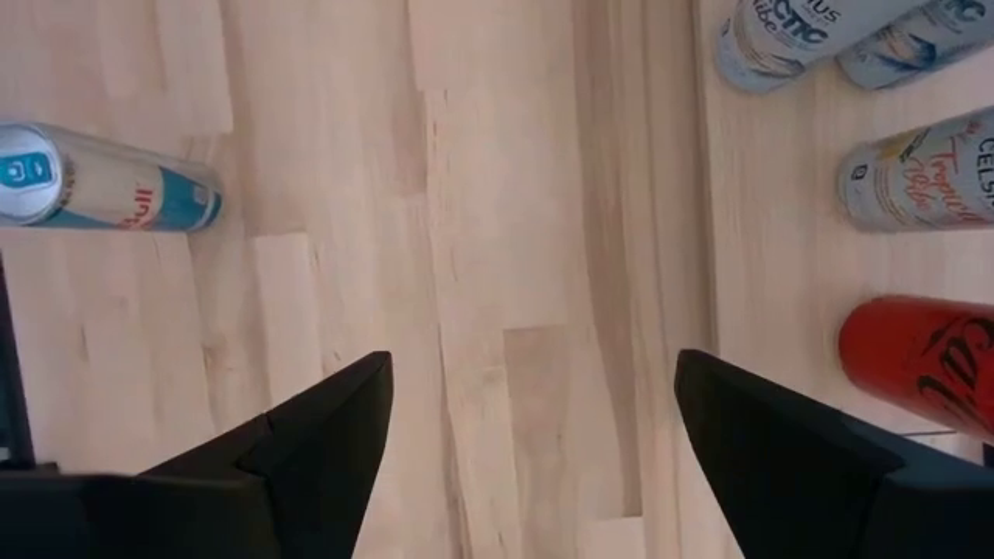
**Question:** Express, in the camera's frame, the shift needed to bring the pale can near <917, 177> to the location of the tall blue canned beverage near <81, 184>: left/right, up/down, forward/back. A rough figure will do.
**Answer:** 42 cm left, 0 cm down and 0 cm back

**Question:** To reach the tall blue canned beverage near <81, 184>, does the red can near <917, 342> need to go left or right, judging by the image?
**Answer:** left

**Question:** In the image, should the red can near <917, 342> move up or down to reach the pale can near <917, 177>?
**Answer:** up

